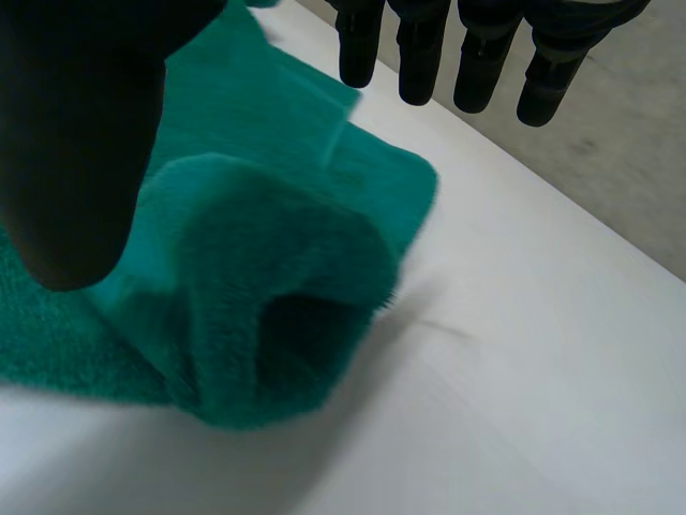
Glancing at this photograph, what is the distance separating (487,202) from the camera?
17.96 inches

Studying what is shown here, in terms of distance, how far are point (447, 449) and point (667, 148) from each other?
593 millimetres

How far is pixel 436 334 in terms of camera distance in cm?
25.3

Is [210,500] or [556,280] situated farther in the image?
[556,280]

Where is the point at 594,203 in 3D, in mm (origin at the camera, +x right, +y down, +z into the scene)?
(389, -77, 639)

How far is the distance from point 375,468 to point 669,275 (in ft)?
2.031

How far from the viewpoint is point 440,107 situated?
0.704 metres

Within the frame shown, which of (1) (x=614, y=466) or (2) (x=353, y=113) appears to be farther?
(2) (x=353, y=113)

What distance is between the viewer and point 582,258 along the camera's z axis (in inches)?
18.40

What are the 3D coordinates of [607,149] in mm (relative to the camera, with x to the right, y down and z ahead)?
(390, -152, 609)

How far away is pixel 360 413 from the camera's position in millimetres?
190

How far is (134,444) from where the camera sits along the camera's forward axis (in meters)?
0.146

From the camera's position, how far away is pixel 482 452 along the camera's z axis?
20.5cm

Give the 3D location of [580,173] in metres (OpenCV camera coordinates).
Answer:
(0.366, -0.123, 0.637)

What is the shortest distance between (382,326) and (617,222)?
56.3 centimetres

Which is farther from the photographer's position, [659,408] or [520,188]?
[520,188]

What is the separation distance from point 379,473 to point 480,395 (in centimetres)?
8.6

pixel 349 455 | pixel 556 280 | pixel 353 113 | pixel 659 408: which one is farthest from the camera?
pixel 353 113

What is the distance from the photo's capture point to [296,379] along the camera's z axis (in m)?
0.188

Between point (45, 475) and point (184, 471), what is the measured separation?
0.042 metres

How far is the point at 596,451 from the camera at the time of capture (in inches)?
9.49

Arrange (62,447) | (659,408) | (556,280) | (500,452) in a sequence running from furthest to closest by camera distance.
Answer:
(556,280), (659,408), (500,452), (62,447)

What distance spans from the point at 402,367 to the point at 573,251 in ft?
1.138
